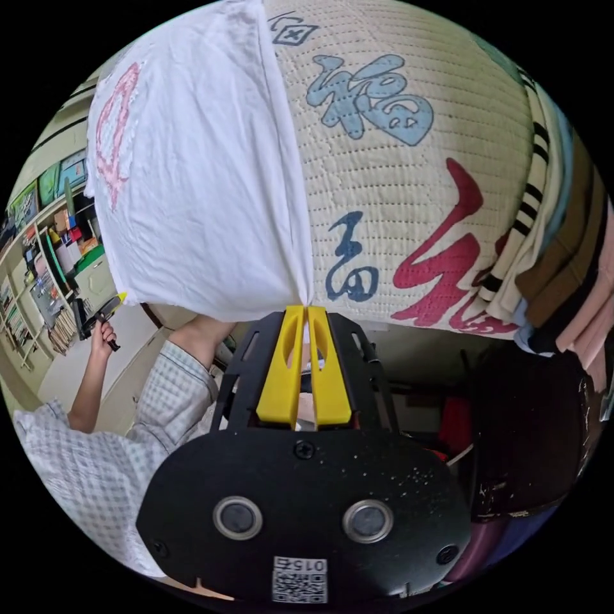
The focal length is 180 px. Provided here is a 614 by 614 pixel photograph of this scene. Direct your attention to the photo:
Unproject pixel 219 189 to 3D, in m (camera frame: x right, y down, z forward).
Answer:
(-0.110, -0.150, 0.175)

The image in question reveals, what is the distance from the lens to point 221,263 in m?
0.252

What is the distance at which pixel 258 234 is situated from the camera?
0.680 ft

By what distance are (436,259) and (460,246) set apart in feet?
0.100

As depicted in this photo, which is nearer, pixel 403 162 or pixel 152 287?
pixel 403 162

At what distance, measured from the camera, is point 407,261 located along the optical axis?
6.81 inches

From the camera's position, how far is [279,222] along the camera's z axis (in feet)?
0.615

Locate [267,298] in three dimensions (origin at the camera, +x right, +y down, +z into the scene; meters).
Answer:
(-0.064, -0.023, 0.276)

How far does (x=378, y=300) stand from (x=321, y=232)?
0.367ft

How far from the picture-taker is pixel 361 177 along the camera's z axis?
5.35 inches

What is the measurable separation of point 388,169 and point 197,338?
53.4cm

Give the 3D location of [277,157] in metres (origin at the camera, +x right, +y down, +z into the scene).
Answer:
(-0.031, -0.158, 0.142)

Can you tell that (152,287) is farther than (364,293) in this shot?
Yes

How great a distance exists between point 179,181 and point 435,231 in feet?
1.043

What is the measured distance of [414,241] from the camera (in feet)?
0.511

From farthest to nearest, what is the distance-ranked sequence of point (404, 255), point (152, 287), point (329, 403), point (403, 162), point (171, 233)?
1. point (152, 287)
2. point (171, 233)
3. point (404, 255)
4. point (403, 162)
5. point (329, 403)

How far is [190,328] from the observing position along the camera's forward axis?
45.2cm

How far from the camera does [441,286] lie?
17.7cm

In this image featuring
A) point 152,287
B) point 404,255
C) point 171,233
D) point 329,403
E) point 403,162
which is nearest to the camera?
point 329,403

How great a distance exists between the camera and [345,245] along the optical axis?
0.191 meters

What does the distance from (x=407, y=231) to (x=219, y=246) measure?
0.786 feet

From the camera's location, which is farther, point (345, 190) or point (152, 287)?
point (152, 287)

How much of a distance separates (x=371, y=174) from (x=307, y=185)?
0.065 m
